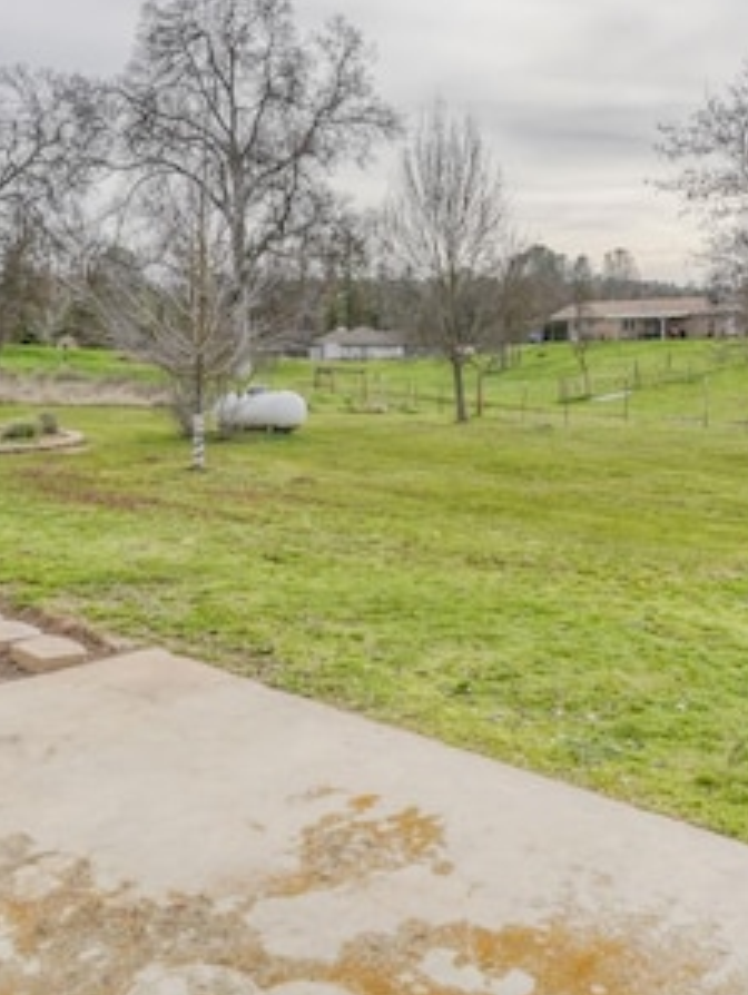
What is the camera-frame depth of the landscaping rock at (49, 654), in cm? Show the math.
Opposite edges: (12, 661), (83, 645)
Actual size across the line of sight ≈ 30.7 cm
Size in the image = sqrt((83 - 12)^2 + (661 - 645)^2) = 73 px
Focal length ≈ 940 px
Distance = focal length * actual size / size in the image = 940 * 30.7 / 73 = 395.3 cm
